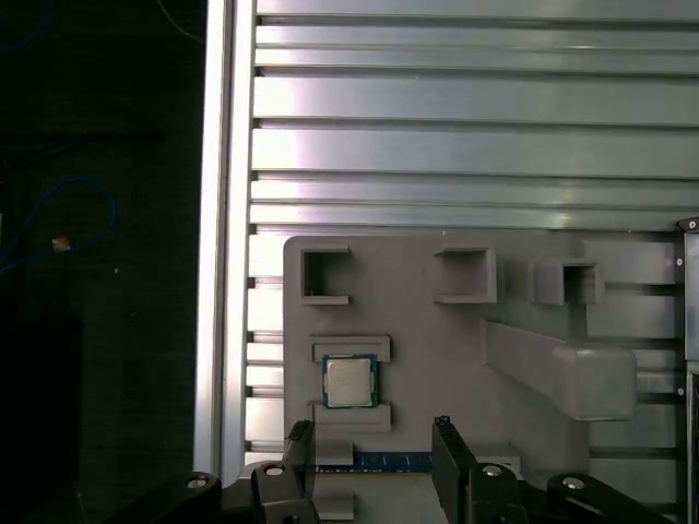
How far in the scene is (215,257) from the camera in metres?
0.319

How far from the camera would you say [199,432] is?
0.315 meters

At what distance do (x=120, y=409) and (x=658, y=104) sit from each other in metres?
1.306

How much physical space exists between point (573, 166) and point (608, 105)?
0.178 feet

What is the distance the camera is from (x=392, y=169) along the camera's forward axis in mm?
321

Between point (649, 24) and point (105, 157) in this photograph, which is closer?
point (649, 24)

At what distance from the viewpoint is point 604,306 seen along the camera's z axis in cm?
31.6

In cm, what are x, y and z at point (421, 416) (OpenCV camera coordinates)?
(5.1, 10.7, 30.7)

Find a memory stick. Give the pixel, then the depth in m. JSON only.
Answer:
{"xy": [378, 463], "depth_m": 0.291}

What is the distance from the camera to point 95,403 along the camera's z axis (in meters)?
1.166

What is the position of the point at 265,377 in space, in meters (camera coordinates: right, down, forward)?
(-0.062, 0.081, 0.317)

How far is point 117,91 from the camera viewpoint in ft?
3.944

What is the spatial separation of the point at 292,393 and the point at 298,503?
22.4 cm

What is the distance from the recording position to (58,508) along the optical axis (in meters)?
1.161

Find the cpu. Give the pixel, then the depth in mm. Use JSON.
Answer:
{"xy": [351, 381], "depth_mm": 295}

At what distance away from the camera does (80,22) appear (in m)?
1.212

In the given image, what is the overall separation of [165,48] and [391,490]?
130.8 cm

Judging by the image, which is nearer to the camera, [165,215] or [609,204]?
[609,204]

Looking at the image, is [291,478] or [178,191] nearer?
[291,478]
